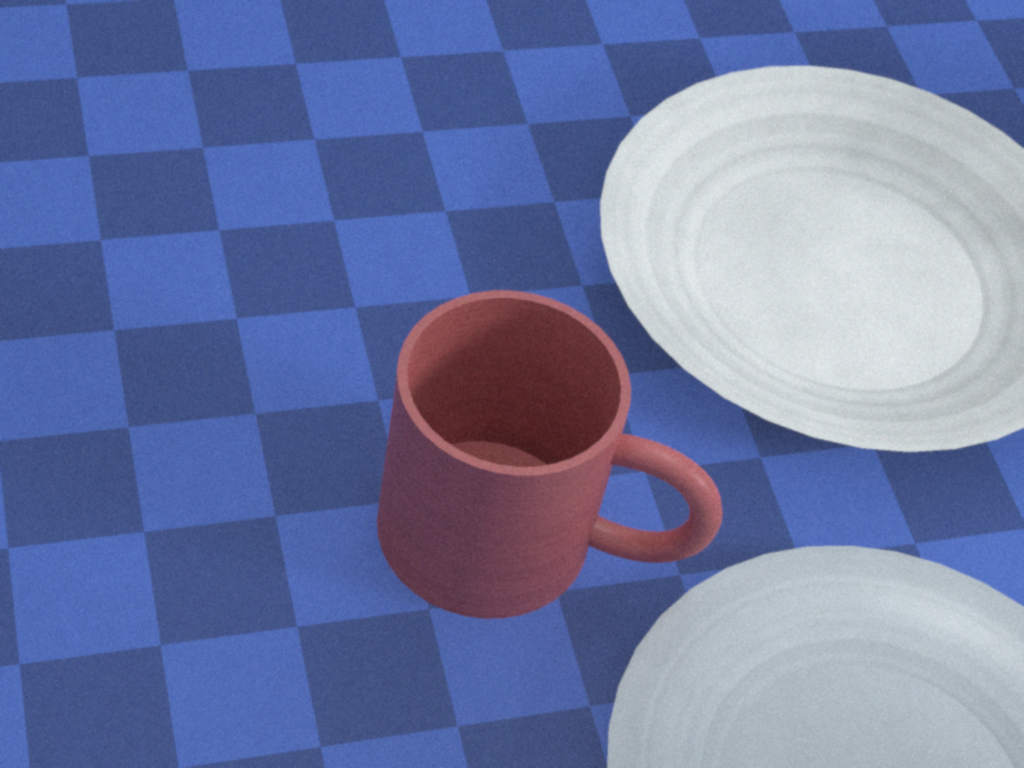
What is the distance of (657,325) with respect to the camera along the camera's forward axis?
67.2cm

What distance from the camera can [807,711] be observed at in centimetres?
60.4

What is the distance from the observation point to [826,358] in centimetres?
69.6

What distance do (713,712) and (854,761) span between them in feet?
0.15

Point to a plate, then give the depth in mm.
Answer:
(829,254), 728 mm

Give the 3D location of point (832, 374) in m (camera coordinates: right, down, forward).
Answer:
(0.114, -0.003, 0.691)

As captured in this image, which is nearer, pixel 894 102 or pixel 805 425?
pixel 805 425

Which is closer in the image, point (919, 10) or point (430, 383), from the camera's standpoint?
point (430, 383)

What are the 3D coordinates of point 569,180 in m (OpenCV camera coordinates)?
(0.022, -0.077, 0.740)

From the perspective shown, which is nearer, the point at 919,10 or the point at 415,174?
the point at 415,174

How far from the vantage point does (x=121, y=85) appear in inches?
29.14

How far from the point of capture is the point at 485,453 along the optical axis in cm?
64.9

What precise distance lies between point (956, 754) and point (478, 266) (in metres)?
0.24

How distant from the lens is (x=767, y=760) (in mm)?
591

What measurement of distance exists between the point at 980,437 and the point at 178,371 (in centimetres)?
27.2

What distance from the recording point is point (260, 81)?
751 millimetres

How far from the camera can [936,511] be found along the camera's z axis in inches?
26.15

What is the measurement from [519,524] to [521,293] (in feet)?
0.24
